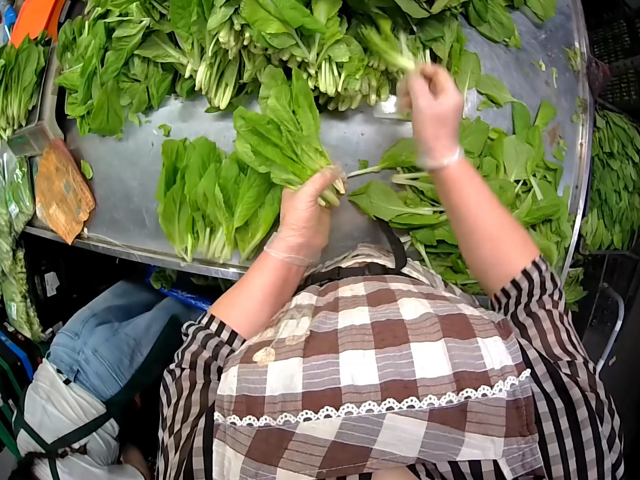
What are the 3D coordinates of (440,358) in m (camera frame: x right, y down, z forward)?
(0.092, 0.093, 0.201)

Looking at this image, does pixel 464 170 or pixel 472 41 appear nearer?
pixel 464 170

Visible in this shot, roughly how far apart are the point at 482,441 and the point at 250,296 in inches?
11.38

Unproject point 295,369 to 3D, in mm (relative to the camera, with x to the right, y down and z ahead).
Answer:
(-20, 103, 216)

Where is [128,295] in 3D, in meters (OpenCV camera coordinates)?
(-0.731, 0.213, 0.928)

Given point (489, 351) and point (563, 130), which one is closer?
point (489, 351)

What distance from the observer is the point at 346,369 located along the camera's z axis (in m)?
0.210

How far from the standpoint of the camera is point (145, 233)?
56.0cm

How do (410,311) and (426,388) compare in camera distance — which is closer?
(426,388)

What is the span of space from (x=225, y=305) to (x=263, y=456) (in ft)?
0.710

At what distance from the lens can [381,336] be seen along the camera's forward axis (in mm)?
232

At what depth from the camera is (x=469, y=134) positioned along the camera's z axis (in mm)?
444

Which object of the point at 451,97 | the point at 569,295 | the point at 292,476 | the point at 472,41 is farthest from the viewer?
the point at 569,295

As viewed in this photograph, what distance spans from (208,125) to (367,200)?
33.2 cm

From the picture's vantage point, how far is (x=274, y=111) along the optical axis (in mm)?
343

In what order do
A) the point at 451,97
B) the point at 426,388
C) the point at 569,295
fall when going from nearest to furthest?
the point at 426,388 < the point at 451,97 < the point at 569,295

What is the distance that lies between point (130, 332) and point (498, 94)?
3.760 ft

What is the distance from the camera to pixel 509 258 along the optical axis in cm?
29.0

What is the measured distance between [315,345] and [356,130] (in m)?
0.383

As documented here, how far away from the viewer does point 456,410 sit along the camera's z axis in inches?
6.51

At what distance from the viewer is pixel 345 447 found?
15.3 centimetres

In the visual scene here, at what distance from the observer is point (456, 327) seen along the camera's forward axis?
0.707 feet

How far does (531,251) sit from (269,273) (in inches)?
12.65
